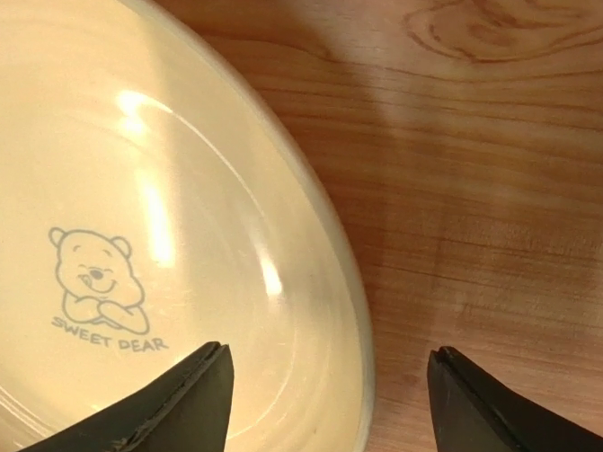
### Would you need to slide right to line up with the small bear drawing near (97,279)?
No.

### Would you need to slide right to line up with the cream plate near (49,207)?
No.

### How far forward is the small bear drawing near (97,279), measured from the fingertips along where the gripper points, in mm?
39mm.

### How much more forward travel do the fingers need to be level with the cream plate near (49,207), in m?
0.050m.

